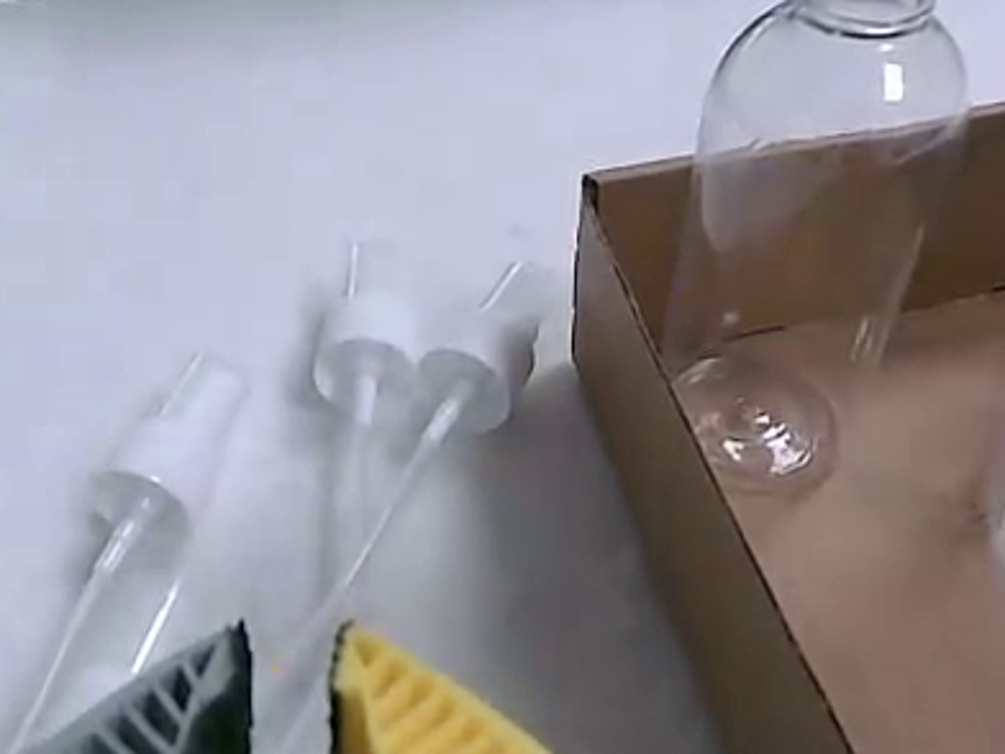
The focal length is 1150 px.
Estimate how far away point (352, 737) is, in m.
0.112
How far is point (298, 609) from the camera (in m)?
0.236
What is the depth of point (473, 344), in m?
0.255
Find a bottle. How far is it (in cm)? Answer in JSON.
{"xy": [831, 132], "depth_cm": 18.9}
